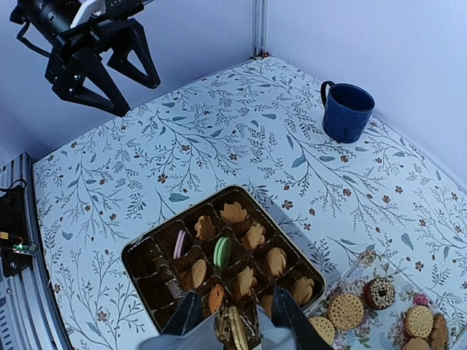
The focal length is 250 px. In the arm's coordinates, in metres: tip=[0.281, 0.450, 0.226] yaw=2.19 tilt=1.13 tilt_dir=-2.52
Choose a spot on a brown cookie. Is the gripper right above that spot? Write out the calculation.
Brown cookie: at (205, 229)
Where the gripper would land: (241, 330)
Offset right in the image ≈ -0.041 m
Offset up in the image ≈ 0.123 m
Image right, in the arm's axes = (cos(yaw), sin(yaw)) = (cos(2.19), sin(2.19)) = (-0.580, 0.814)
Image up, in the arm's axes = (-sin(yaw), cos(yaw)) = (-0.814, -0.580)
Move = offset right * image right + offset up * image up = -0.041 * (-0.580, 0.814) + 0.123 * (-0.814, -0.580) = (-0.076, -0.105) m
Target = tip + move = (0.281, 0.450) + (-0.076, -0.105) = (0.205, 0.345) m
Distance to move = sqrt((-0.076)^2 + (-0.105)^2) = 0.130 m
Lined up (within 0.02 m)? 0.130 >= 0.02, so no
